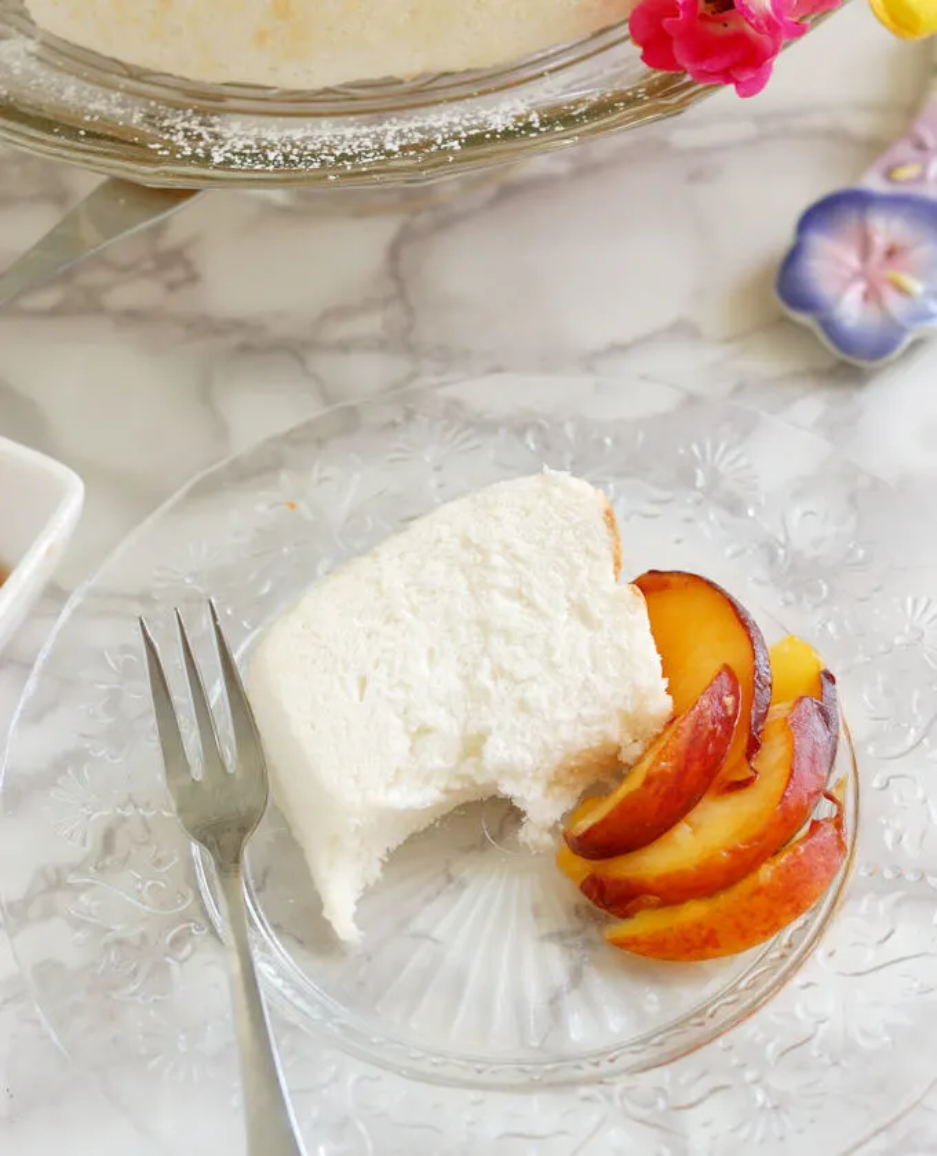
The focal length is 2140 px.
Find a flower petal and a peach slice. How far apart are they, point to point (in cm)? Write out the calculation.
Flower petal: pixel (864, 335), depth: about 49.4 cm
Peach slice: pixel (722, 821), depth: about 40.3 cm
Offset across the image: about 11.1 cm
Depth offset = 49.4 - 40.3 = 9.1 cm
Distance = sqrt(offset across the image^2 + depth offset^2) = sqrt(11.1^2 + 9.1^2) = 14.4 cm
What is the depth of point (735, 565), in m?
0.458
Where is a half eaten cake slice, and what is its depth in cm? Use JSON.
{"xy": [455, 679], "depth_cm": 42.5}
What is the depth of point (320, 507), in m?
0.467
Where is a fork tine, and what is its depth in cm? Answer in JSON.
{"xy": [201, 713], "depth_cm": 42.3}
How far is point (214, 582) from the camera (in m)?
0.457
